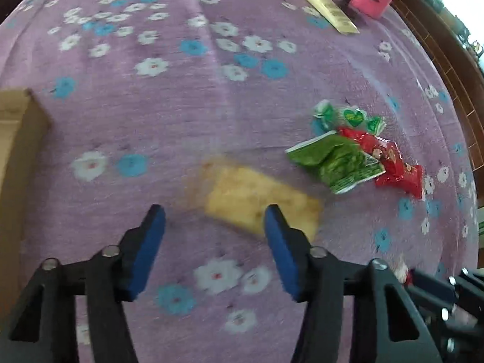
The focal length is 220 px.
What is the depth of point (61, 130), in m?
0.139
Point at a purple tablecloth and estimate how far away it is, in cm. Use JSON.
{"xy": [179, 70], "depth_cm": 16.6}
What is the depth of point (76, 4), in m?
0.208
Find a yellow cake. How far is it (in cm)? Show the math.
Pixel: (251, 194)
Endpoints: (246, 231), (268, 175)
Apparent span = √((268 − 246)² + (231 − 175)²) = 60 px
Physical span ≈ 3.8 cm
Distance from the camera = focal length × physical span / apparent span = 220 × 3.8 / 60 = 13.9 cm
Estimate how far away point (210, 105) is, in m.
0.156
